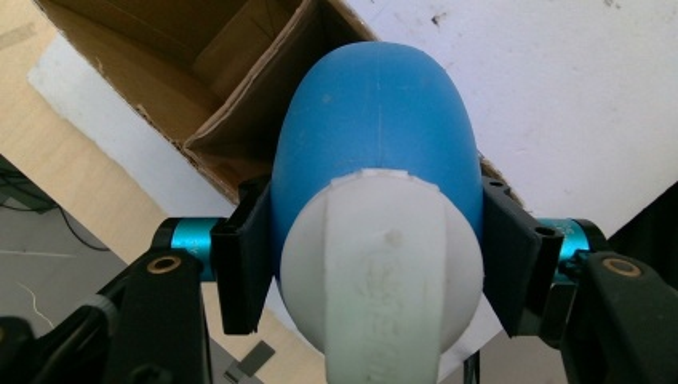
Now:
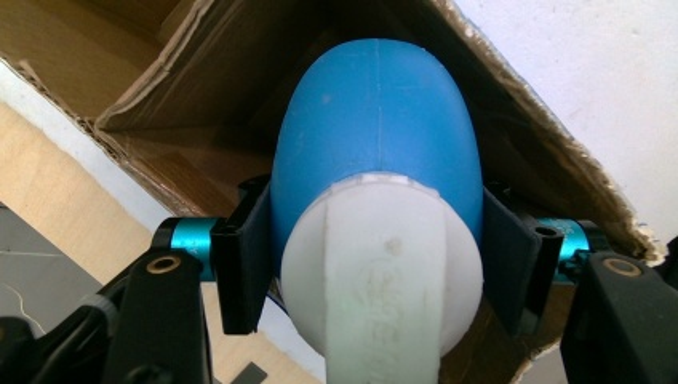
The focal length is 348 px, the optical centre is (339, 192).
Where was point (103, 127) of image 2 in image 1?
[188, 146]
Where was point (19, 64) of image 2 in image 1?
[137, 107]
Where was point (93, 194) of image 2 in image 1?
[132, 194]
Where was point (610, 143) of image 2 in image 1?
[558, 156]
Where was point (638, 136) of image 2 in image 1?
[581, 151]
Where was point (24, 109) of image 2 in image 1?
[81, 124]
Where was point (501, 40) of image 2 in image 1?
[469, 74]
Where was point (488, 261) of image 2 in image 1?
on the gripper
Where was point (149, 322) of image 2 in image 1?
on the gripper
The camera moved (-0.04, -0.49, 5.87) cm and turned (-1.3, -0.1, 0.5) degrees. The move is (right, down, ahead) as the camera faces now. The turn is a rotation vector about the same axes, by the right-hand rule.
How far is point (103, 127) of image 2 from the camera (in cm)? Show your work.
In image 1: (188, 146)
Lens distortion: small
Without the rotation = (188, 146) rotated by (1.3, 0.1, -0.5) degrees = (188, 139)
Shift in x = 188 - 103 = 85 px
Pixels from centre = 188 - 339 = -151 px
Depth = (focal length * move right - pixels from centre * move ahead) / shift = (348 * (-0.04) - (-151) * 5.87) / 85 = (-13.92 - (-886.37)) / 85 = 872.45 / 85 = 10.3 cm
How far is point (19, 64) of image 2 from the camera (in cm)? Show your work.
In image 1: (137, 107)
Lens distortion: small
Without the rotation = (137, 107) rotated by (1.3, 0.1, -0.5) degrees = (136, 100)
Shift in x = 136 - 19 = 117 px
Pixels from centre = 136 - 339 = -203 px
Depth = (focal length * move right - pixels from centre * move ahead) / shift = (348 * (-0.04) - (-203) * 5.87) / 117 = (-13.92 - (-1191.61)) / 117 = 1177.69 / 117 = 10.1 cm
